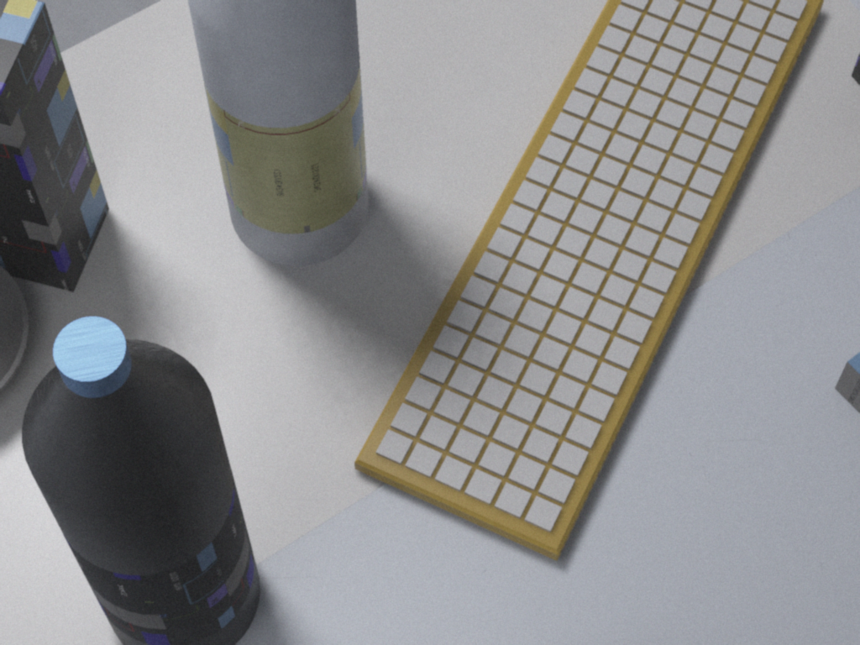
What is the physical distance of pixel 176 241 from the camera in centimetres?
112.0

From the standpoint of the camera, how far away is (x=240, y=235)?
1.114 metres

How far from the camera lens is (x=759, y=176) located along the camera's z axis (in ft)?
3.746

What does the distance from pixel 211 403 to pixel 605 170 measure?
400mm

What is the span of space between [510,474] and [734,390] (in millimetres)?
151

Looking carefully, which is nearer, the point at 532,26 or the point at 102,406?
the point at 102,406

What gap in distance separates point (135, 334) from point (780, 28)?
465 mm

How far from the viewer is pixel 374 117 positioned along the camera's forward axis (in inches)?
45.78

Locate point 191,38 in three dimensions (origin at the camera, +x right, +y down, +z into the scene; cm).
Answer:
(-15.9, -19.0, 119.2)

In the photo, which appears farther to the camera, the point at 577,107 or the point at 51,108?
the point at 577,107

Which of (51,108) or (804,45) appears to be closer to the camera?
(51,108)

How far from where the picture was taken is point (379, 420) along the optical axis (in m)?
1.049

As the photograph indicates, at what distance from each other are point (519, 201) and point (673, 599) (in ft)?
0.873

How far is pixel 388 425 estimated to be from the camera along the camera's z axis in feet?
3.435

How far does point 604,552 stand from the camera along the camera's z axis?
1.026 meters

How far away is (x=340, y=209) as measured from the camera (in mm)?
1073

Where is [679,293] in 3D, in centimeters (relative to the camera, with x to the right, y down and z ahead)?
(15.2, -1.8, 108.7)
